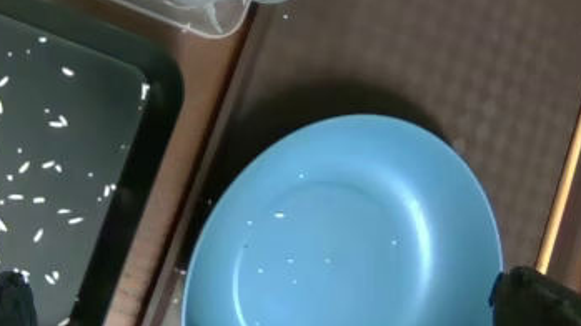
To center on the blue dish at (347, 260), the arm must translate right.
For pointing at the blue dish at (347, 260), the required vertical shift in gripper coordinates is down.
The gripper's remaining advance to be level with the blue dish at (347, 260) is 0.192 m.
